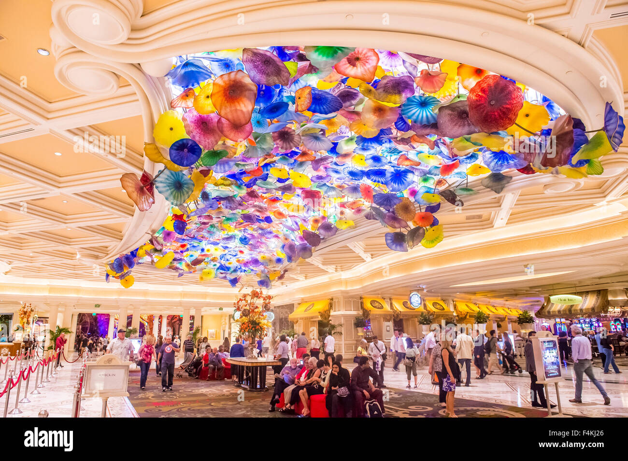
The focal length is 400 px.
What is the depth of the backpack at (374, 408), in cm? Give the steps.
Edge pixels: (365, 413), (383, 413)
Actual span ~ 25.6 cm
Span in pixels = 383 - 365 = 18 px
Distance from the camera = focal length * actual span / span in pixels = 400 * 25.6 / 18 = 568.9 cm
